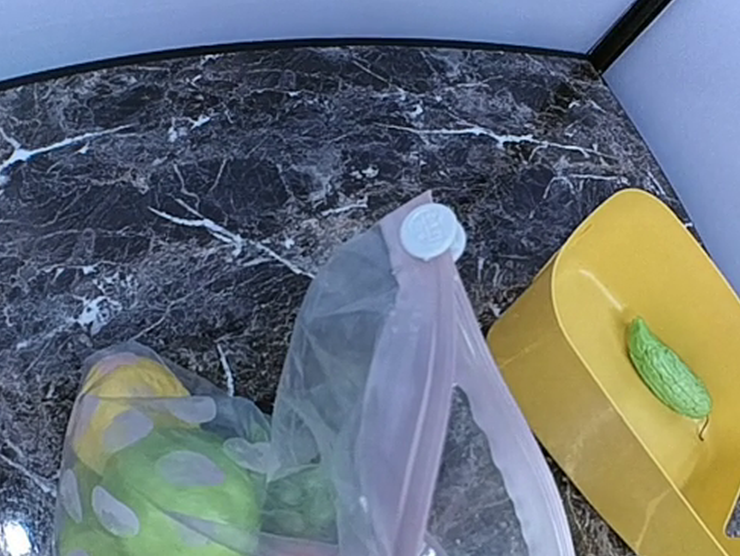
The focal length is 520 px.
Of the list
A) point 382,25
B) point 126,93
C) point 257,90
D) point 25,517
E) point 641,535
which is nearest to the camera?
point 25,517

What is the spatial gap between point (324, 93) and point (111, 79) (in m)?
0.205

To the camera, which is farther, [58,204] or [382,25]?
[382,25]

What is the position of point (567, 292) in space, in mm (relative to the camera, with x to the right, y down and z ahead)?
(187, 12, 470)

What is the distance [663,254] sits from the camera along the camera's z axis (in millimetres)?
427

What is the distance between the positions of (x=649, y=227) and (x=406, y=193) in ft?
0.731

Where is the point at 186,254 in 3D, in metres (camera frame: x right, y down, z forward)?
(-0.137, -0.019, 0.373)

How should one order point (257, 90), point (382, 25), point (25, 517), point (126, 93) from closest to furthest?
point (25, 517)
point (126, 93)
point (257, 90)
point (382, 25)

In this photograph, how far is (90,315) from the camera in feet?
1.084

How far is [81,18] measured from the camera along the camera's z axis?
0.392 meters

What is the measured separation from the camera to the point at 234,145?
42.8 cm

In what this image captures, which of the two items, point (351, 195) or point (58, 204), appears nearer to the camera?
point (58, 204)

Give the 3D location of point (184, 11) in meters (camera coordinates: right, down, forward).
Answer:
(-0.180, -0.260, 0.441)

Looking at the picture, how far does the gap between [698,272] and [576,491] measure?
0.226m

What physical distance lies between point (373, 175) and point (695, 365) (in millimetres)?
371

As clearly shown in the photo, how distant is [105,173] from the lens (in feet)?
1.242

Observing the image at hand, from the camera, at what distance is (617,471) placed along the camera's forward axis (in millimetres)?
324

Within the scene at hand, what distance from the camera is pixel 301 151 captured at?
0.449 meters

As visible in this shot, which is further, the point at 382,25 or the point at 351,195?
the point at 382,25

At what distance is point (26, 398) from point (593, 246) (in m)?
0.483

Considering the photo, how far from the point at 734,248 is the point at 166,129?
2.419 feet

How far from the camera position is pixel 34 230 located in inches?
13.42

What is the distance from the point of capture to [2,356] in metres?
0.297
